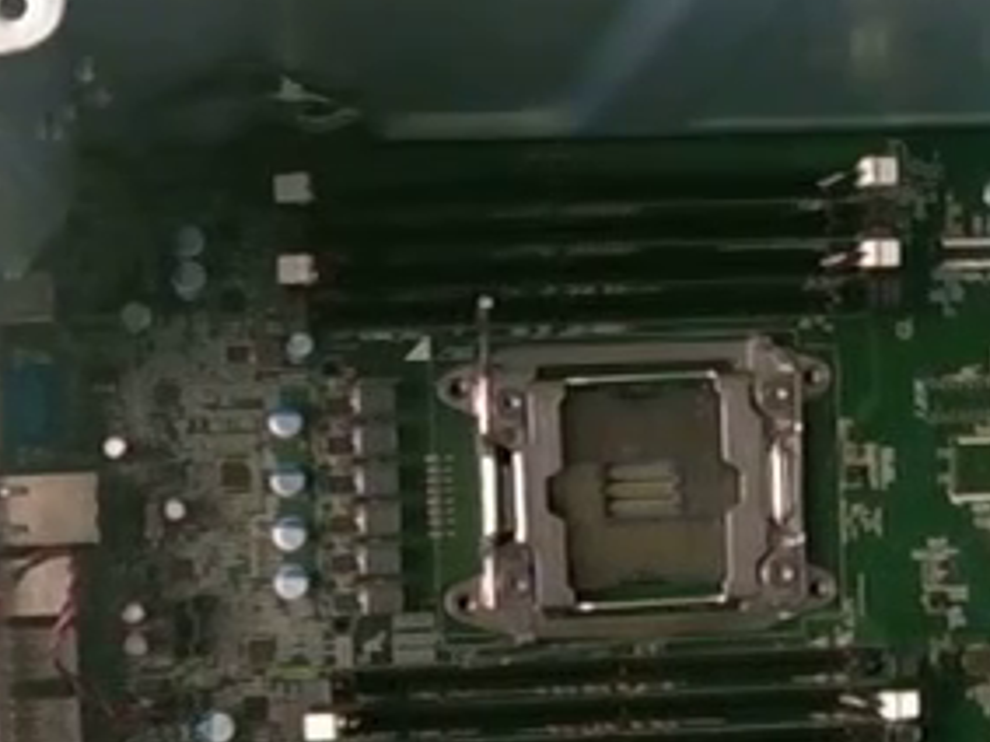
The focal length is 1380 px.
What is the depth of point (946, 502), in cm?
36.4
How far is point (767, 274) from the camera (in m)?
0.357
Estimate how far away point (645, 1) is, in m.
0.262
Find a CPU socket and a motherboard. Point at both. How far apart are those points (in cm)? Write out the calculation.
CPU socket: at (638, 463), depth ≈ 35.8 cm
Motherboard: at (631, 533), depth ≈ 35.9 cm
Gap across the image ≈ 1.8 cm
Depth gap = 35.9 - 35.8 = 0.1 cm
Straight-line distance = sqrt(gap across the image^2 + depth gap^2) = sqrt(1.8^2 + 0.1^2) = 1.8 cm
